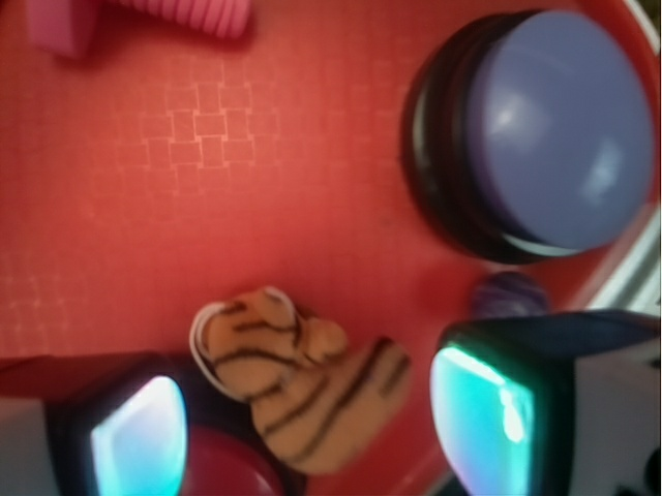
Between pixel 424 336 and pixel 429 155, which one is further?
pixel 424 336

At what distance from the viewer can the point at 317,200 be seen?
11.4 cm

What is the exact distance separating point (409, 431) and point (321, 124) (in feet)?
0.383

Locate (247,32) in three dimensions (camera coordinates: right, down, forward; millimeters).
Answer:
(-21, -69, 104)

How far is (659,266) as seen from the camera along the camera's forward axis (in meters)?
0.127

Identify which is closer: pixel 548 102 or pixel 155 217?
pixel 548 102

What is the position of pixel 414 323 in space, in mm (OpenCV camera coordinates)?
(37, 26, 125)

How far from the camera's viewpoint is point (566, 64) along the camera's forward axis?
0.286 feet

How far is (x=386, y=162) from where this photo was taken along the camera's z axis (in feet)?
0.381

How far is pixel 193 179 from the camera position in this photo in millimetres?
108

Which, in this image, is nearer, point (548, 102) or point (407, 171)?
point (548, 102)

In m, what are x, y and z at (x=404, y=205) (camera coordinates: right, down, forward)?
(0.032, -0.017, 0.119)

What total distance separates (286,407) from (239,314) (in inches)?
1.05

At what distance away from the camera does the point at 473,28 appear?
0.101m

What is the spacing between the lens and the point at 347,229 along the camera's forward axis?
0.385ft

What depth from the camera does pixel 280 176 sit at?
112 mm

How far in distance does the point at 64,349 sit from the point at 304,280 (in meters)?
0.084

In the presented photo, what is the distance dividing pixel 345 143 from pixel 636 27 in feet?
0.436

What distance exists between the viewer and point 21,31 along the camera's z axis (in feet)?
0.306

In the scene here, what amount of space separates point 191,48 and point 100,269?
0.076m

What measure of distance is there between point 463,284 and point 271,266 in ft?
0.234
